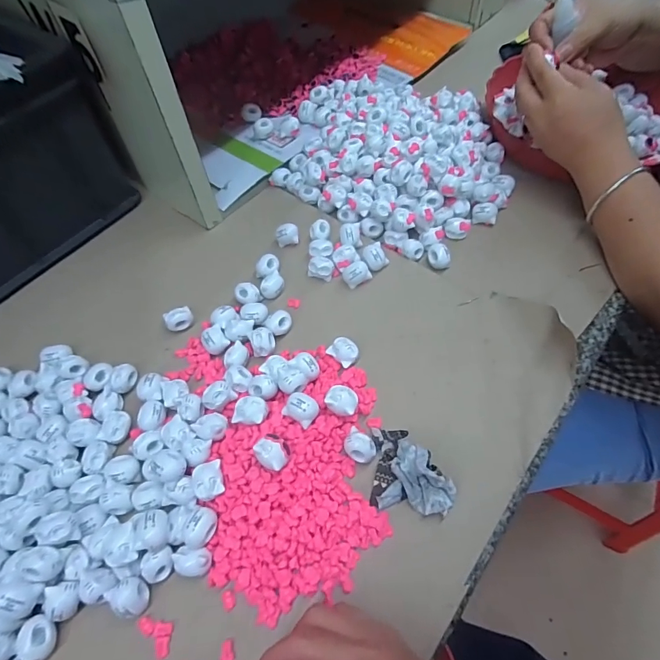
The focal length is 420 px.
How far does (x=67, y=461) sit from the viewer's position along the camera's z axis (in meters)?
0.328

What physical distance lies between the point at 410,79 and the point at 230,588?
25.54 inches

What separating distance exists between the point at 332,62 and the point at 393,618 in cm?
67.2

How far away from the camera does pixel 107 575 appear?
28.2cm

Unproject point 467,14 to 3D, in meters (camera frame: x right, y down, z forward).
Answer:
(0.219, -0.503, 0.669)

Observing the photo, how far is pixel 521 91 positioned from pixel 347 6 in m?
0.506

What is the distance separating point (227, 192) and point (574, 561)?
94.8 cm

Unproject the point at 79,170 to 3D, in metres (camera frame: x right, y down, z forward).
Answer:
(-0.260, -0.165, 0.435)

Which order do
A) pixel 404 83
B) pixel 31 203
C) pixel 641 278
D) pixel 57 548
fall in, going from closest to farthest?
pixel 57 548, pixel 641 278, pixel 31 203, pixel 404 83

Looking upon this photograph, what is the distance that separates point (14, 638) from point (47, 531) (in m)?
0.067

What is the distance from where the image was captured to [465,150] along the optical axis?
464 mm

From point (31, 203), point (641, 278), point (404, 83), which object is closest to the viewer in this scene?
point (641, 278)

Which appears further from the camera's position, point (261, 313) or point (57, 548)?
point (261, 313)

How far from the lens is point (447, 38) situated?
0.653 meters

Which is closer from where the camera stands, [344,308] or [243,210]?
[344,308]

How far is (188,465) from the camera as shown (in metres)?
0.311

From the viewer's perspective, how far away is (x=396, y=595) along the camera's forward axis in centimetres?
29.2

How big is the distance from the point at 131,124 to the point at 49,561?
1.292 feet

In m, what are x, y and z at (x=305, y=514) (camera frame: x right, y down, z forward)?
(-0.017, 0.132, 0.302)

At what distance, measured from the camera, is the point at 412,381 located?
36.9 cm

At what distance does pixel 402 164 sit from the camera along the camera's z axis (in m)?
0.433

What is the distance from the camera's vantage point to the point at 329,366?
37.5 cm

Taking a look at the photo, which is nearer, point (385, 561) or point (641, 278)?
point (385, 561)
